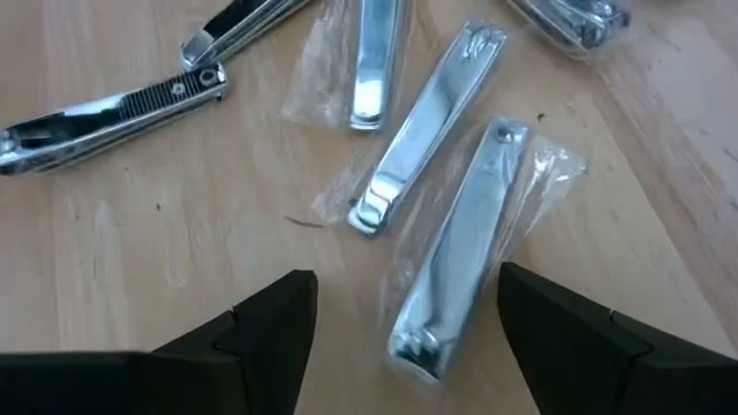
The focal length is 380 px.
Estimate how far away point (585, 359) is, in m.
0.069
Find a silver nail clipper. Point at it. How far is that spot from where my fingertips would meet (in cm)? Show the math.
Where the fingertips would meet: at (406, 276), depth ≈ 11.0 cm
Silver nail clipper: at (54, 140), depth ≈ 11.5 cm
Forward = object depth - fingertip depth = 11.5 - 11.0 = 0.5 cm
Right of the fingertips ≈ -10.8 cm
Down from the fingertips ≈ -4.1 cm
Straight-line distance = √(forward² + right² + down²) = √(0.5² + (-10.8)² + (-4.1)²) = 11.6 cm
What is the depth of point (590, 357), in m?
0.068
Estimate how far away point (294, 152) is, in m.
0.114
